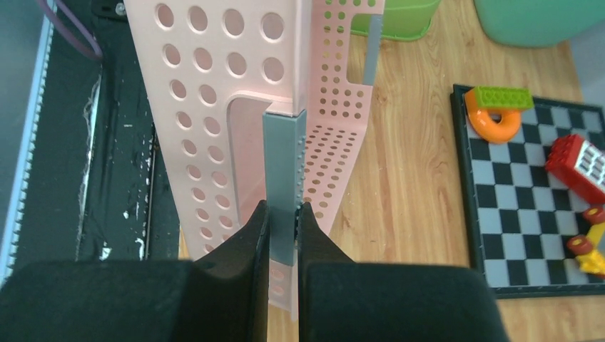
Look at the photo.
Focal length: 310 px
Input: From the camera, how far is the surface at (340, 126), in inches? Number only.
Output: 14.6
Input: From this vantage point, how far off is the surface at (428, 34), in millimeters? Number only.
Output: 514
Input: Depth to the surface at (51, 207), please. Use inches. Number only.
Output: 12.6
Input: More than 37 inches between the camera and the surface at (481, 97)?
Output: nope
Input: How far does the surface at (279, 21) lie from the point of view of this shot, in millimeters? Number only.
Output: 94
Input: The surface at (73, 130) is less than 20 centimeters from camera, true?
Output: nope
